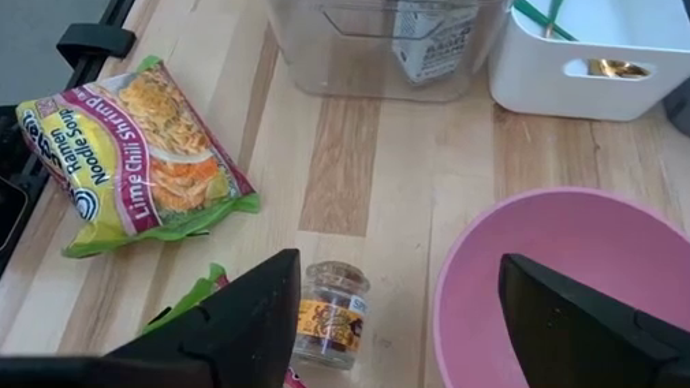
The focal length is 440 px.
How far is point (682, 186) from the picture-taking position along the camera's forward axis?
1.020 feet

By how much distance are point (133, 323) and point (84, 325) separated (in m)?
0.030

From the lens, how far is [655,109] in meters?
0.341

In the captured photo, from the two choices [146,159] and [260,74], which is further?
[260,74]

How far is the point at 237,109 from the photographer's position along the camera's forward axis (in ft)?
1.144

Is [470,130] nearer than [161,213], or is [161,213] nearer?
[161,213]

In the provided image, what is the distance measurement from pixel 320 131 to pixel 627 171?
230 millimetres

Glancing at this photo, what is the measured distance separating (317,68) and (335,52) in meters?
0.024

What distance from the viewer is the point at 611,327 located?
66 millimetres

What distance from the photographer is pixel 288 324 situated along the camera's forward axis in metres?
0.094

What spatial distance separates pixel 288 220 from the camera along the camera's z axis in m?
0.306

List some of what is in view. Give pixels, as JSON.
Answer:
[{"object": "clear plastic bin", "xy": [335, 32]}]

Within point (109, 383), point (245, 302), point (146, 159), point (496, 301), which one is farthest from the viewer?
point (146, 159)

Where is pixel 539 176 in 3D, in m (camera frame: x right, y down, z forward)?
(0.141, -0.012, 0.317)

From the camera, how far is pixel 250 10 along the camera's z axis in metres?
0.398

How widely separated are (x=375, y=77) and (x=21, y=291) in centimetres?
27.4

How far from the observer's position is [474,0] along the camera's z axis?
257mm

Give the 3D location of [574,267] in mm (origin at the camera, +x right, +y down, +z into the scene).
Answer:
(139, 44, 262)
